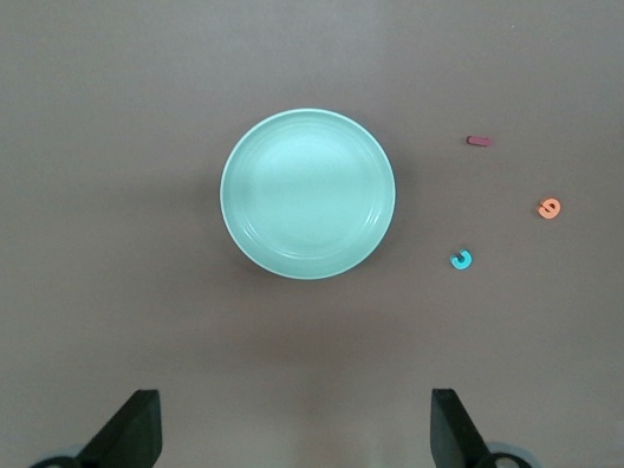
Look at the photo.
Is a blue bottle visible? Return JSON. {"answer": false}
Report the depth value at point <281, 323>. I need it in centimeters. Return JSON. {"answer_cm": 59.3}
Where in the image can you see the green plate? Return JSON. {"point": [309, 194]}
